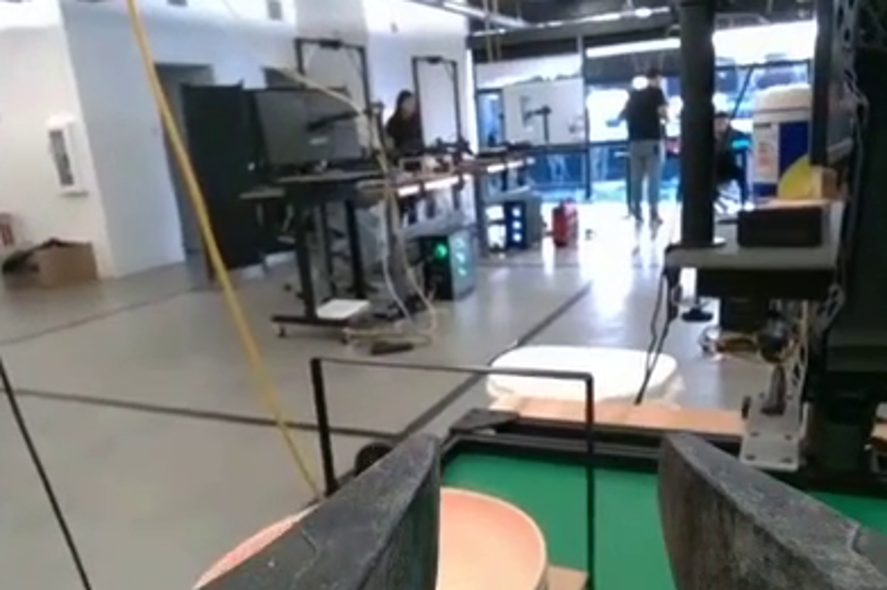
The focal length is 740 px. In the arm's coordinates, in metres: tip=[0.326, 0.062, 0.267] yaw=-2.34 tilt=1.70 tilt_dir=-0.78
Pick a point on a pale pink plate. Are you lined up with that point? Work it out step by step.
Pale pink plate: pixel (493, 545)
Spot straight below the gripper: below the picture
Offset right in the picture ≈ -0.017 m
Offset up in the picture ≈ 0.285 m
Picture right, in the arm's axes = (cos(yaw), sin(yaw)) = (cos(-2.34), sin(-2.34)) = (-0.696, -0.718)
Picture up, in the arm's axes = (-sin(yaw), cos(yaw)) = (0.718, -0.696)
Move = offset right × picture right + offset up × picture up = -0.017 × (-0.696, -0.718) + 0.285 × (0.718, -0.696) = (0.216, -0.186) m
New position = tip + move = (0.326, 0.062) + (0.216, -0.186) = (0.542, -0.124) m
Distance to move = √(0.216² + (-0.186)²) = 0.285 m
Lined up (within 0.02 m)? 0.285 ≥ 0.02, so no
